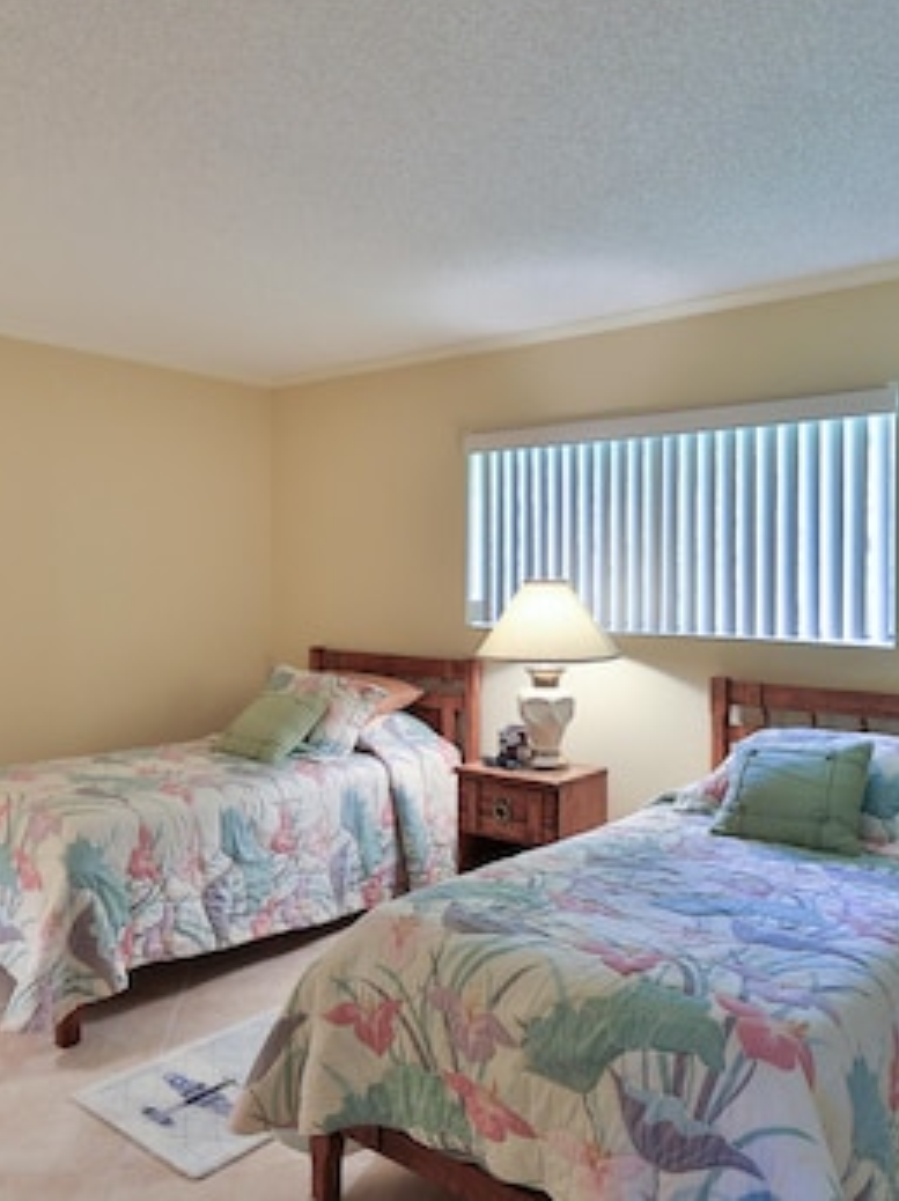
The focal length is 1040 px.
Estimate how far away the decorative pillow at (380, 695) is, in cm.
445.7
